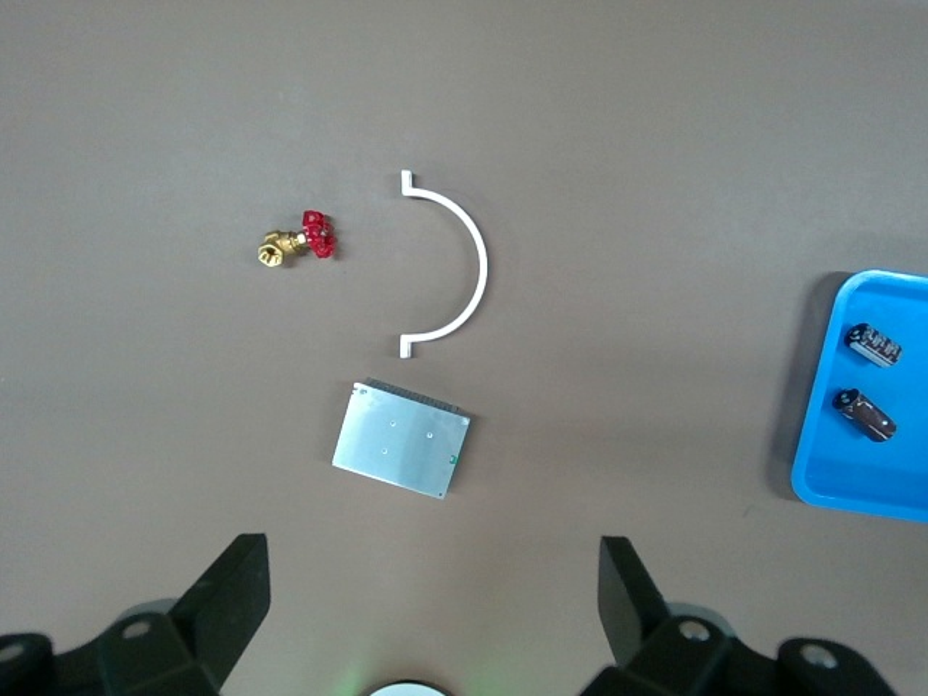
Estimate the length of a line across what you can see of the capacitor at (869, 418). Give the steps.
Physical span: about 6.7 cm
Edges: (840, 393), (890, 437)
Span in pixels = sqrt((890 - 840)^2 + (437 - 393)^2) = 67 px
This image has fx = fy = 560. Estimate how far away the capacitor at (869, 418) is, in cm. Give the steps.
Depth = focal length * physical span / span in pixels = 560 * 6.7 / 67 = 56.0 cm
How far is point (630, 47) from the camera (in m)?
0.58
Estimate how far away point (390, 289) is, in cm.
62.5
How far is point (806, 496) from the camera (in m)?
0.62
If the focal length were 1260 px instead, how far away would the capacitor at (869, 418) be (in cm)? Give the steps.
Depth = focal length * physical span / span in pixels = 1260 * 6.7 / 67 = 126.0 cm
